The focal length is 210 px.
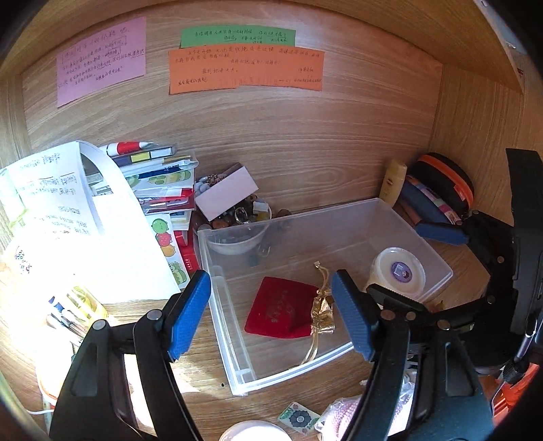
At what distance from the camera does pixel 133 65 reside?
6.11 inches

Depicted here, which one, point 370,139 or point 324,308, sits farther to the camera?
point 370,139

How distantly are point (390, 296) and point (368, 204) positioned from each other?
181 mm

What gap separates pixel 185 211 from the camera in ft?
0.655

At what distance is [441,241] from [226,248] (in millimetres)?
231

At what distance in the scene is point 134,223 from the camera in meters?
0.148

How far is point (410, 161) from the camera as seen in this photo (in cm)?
38.7

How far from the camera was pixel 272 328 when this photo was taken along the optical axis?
18.8 cm

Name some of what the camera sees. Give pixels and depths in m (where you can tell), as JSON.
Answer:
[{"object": "round white tub", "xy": [399, 273], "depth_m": 0.184}, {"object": "clear plastic bin", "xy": [217, 258]}, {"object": "red pouch", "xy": [280, 307], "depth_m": 0.207}]

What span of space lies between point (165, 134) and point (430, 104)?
513 millimetres

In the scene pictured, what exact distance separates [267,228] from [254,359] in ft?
0.479

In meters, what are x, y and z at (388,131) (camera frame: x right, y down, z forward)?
(0.223, -0.167, 0.328)

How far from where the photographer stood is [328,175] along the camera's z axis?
0.351 m

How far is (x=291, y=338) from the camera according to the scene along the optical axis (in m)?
0.182

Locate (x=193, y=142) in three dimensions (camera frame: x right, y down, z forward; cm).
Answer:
(-10.4, -10.2, 25.1)

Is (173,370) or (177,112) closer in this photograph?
(173,370)

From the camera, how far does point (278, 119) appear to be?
0.268 meters

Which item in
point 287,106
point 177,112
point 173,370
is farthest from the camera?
point 287,106
